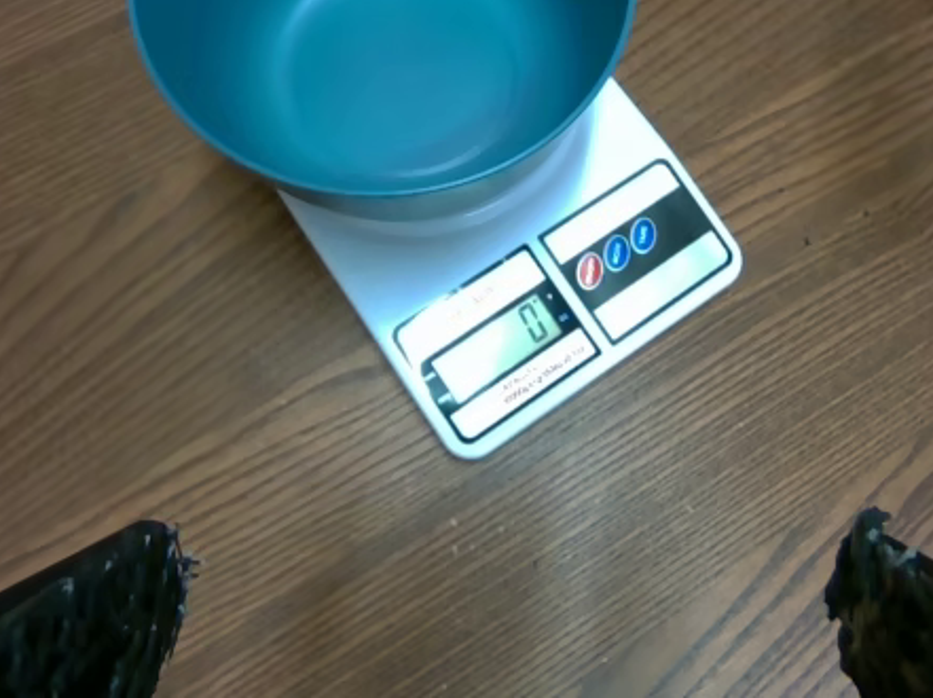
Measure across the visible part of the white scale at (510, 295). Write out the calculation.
Physical size ≈ 14.9 cm
Edge pixels: (373, 331), (660, 140)
Size in pixels = √((660 - 373)² + (331 - 140)²) = 345 px
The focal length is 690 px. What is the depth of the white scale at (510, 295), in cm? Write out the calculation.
Depth = focal length × physical size / size in pixels = 690 × 14.9 / 345 = 29.8 cm
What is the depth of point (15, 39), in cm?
33.0
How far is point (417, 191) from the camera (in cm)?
20.7
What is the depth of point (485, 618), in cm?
27.2
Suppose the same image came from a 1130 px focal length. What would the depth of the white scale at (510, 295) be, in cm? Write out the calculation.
Depth = focal length × physical size / size in pixels = 1130 × 14.9 / 345 = 48.8 cm
